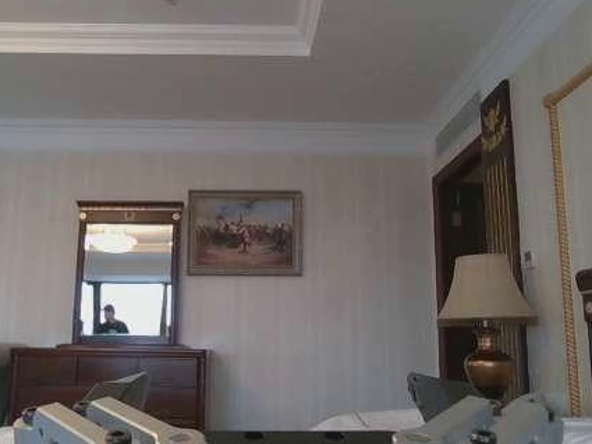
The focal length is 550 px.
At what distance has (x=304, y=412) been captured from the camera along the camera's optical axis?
357.5cm

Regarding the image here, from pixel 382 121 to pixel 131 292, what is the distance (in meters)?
2.137

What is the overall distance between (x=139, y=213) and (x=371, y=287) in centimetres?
168.5

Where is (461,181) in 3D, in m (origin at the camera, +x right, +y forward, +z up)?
(1.111, 3.795, 0.266)

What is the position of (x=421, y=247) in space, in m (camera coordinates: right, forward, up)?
(0.877, 3.916, -0.183)

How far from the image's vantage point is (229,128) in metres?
3.958

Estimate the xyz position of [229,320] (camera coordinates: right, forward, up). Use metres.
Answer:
(-0.456, 3.673, -0.678)

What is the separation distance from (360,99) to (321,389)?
1.934 m

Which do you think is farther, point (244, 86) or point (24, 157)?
point (24, 157)

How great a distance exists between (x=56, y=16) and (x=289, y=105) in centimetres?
151.8

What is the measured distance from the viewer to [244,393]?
11.716ft

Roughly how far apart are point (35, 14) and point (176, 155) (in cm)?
134.8

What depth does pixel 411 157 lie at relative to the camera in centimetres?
407.1

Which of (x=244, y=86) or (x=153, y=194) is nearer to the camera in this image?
(x=244, y=86)

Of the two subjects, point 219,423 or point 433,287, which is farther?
point 433,287

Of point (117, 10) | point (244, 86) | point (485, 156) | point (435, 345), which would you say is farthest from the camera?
point (435, 345)

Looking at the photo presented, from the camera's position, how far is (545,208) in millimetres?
2516

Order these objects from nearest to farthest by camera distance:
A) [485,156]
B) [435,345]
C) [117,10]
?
[117,10], [485,156], [435,345]

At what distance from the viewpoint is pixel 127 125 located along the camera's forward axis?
3856 mm

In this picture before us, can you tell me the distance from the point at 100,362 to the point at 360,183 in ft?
7.025

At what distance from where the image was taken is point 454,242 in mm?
3780

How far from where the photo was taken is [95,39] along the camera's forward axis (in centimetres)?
294.5

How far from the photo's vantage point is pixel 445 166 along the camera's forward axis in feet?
12.327
